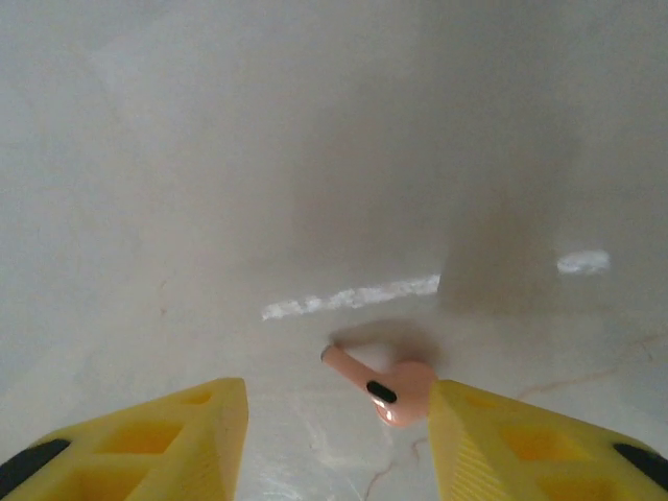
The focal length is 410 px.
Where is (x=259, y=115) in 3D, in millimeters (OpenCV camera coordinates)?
(-15, -29, 87)

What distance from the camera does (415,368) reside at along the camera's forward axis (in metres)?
0.109

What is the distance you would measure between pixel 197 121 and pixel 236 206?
0.021m

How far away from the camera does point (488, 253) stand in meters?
0.091

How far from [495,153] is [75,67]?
93 mm

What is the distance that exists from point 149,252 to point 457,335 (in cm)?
8.8

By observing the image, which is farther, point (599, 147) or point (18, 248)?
point (18, 248)

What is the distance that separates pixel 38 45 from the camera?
91 mm

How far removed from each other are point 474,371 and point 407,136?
67mm

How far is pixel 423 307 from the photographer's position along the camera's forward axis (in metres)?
0.103

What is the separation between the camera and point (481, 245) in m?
0.090

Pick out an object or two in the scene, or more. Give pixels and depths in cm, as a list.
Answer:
- pink earbud (386, 388): 10.4 cm

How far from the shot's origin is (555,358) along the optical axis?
10.2cm

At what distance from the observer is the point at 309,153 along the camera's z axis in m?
0.089

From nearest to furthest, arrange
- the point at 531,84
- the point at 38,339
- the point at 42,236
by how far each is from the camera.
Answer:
the point at 531,84, the point at 42,236, the point at 38,339

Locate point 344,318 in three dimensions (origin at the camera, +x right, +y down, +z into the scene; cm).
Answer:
(0.4, 1.9, 11.2)

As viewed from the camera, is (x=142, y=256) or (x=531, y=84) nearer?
(x=531, y=84)

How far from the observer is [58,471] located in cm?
5.6
